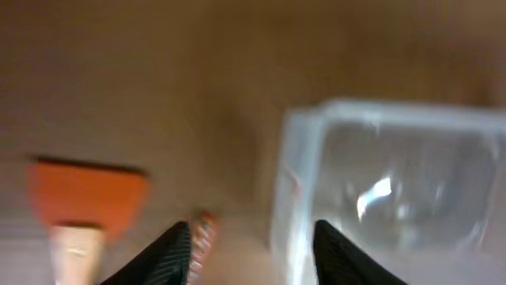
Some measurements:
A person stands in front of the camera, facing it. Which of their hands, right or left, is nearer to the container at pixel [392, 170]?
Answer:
left
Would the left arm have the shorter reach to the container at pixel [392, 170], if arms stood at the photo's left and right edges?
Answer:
no
